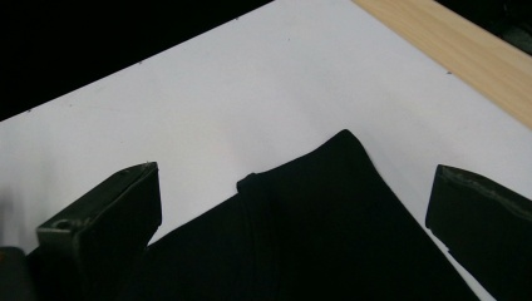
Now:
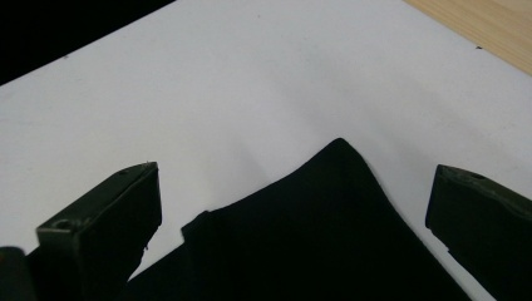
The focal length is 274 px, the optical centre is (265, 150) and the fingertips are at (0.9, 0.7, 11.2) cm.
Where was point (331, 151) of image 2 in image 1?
[338, 139]
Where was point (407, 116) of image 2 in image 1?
[393, 118]
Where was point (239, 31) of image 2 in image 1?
[274, 50]
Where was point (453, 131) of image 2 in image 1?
[425, 130]
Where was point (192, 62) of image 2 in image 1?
[238, 71]
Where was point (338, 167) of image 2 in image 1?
[343, 151]
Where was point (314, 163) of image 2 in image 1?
[325, 147]
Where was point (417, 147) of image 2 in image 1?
[399, 139]
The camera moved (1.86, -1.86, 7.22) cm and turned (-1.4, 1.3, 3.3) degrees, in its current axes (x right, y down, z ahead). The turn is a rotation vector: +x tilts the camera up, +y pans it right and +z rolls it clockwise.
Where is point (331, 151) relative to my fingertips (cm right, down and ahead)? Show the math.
In image 1: (338, 139)
Lens distortion: small
Without the rotation = (338, 139) rotated by (1.4, -1.3, -3.3) degrees = (331, 128)
Disparity in y = 128 - 151 = -23 px
Pixels from centre = 128 - 150 = -22 px
Depth = (focal length * move down - pixels from centre * move ahead) / disparity = (274 * (-1.86) - (-22) * 7.22) / (-23) = (-509.64 - (-158.84)) / (-23) = -350.8 / (-23) = 15.3 cm
Right of the camera = (x - centre x) * depth / focal length = (331 - 265) * 15.3 / 274 = 3.7 cm
Down from the camera = (y - centre y) * depth / focal length = (151 - 150) * 15.3 / 274 = 0.1 cm
From the fingertips = (right, down, depth) - fingertips = (3.7, 0.1, 15.3) - (0.9, 0.7, 11.2) = (2.8, -0.6, 4.1) cm
Is that point where the fingertips would close? no
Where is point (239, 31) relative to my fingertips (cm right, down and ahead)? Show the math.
In image 1: (274, 50)
Lens distortion: small
Without the rotation = (274, 50) rotated by (1.4, -1.3, -3.3) degrees = (262, 42)
Disparity in x = 262 - 239 = 23 px
Pixels from centre = 262 - 265 = -3 px
Depth = (focal length * move right - pixels from centre * move ahead) / disparity = (274 * 1.86 - (-3) * 7.22) / 23 = (509.64 - (-21.66)) / 23 = 531.3 / 23 = 23.1 cm
Right of the camera = (x - centre x) * depth / focal length = (239 - 265) * 23.1 / 274 = -2.2 cm
Down from the camera = (y - centre y) * depth / focal length = (31 - 150) * 23.1 / 274 = -10.0 cm
From the fingertips = (right, down, depth) - fingertips = (-2.2, -10.0, 23.1) - (0.9, 0.7, 11.2) = (-3.1, -10.7, 11.9) cm
Is that point where the fingertips would close? no
